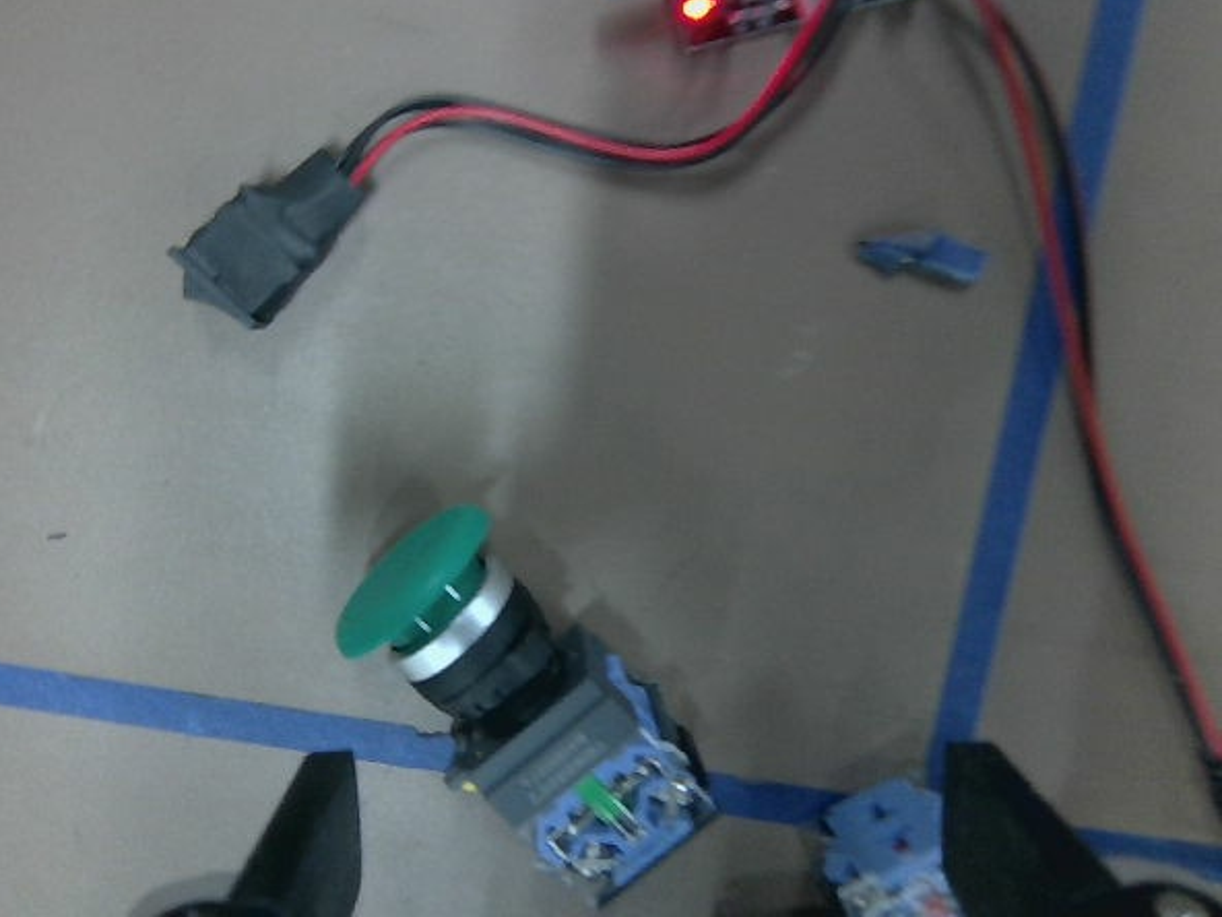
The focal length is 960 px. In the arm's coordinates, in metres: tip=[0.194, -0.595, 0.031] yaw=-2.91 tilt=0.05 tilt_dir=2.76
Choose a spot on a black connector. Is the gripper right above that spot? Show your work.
Black connector: pixel (269, 236)
Going straight down, the gripper lands at: (624, 693)
Offset right in the picture ~ -0.066 m
Offset up in the picture ~ 0.091 m
Picture right, in the arm's axes = (cos(yaw), sin(yaw)) = (cos(-2.91), sin(-2.91)) = (-0.973, -0.230)
Picture up, in the arm's axes = (-sin(yaw), cos(yaw)) = (0.230, -0.973)
Move = offset right * picture right + offset up * picture up = -0.066 * (-0.973, -0.230) + 0.091 * (0.230, -0.973) = (0.085, -0.073) m
Target = tip + move = (0.194, -0.595) + (0.085, -0.073) = (0.279, -0.668) m
Distance to move = sqrt(0.085**2 + (-0.073)**2) = 0.112 m
Lined up (within 0.02 m)? 0.112 >= 0.02, so no
